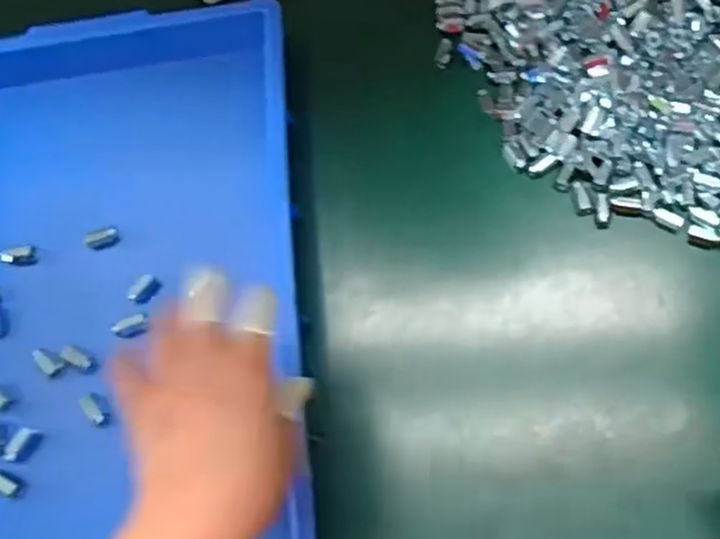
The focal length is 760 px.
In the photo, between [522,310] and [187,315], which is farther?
[522,310]

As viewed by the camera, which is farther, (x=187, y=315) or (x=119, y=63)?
(x=119, y=63)

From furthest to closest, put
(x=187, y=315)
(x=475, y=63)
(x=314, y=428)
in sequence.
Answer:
1. (x=475, y=63)
2. (x=314, y=428)
3. (x=187, y=315)

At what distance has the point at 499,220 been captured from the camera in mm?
555

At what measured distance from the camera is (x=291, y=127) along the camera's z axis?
0.613 metres

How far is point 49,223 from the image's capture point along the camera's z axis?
618mm

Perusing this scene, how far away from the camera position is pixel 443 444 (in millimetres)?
508

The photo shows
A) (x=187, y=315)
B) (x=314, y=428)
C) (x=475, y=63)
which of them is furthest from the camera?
(x=475, y=63)

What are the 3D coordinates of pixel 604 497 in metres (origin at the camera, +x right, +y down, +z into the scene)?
(0.158, 0.146, 0.478)

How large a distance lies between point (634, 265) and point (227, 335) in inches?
10.86

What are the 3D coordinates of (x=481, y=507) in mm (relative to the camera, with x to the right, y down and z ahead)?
(81, 151, 494)

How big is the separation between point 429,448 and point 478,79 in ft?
0.924

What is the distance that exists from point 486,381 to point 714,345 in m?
0.154

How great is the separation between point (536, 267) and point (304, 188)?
18.5cm

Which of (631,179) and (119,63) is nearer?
(631,179)

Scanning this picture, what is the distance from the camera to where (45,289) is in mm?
610

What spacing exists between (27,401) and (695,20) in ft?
1.791

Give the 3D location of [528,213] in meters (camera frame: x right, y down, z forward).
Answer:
(0.127, -0.041, 0.550)

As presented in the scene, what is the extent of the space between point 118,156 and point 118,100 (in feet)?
0.140

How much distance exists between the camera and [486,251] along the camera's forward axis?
551 mm

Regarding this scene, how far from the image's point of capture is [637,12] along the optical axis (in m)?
0.543

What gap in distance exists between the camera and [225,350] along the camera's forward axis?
0.407 m

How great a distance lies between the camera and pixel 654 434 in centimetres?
47.4
